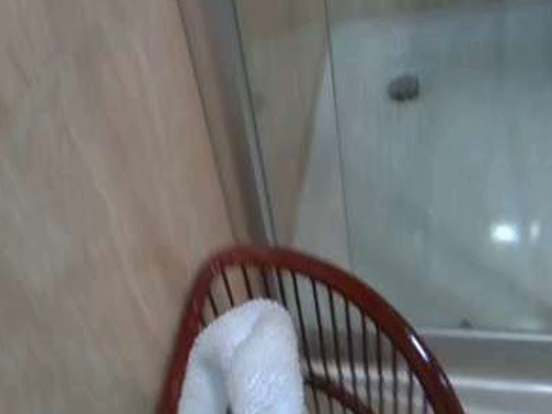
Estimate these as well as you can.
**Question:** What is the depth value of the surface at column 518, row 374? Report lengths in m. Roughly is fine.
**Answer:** 0.58 m

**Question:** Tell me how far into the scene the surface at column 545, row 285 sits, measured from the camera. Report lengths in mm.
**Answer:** 574 mm

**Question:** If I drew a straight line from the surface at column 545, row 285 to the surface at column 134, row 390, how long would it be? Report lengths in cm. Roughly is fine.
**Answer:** 50 cm

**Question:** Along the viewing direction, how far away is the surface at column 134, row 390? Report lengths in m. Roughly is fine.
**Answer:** 0.29 m

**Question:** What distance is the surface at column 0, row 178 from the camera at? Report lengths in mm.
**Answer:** 201 mm

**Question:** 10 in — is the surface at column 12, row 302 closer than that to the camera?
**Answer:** yes

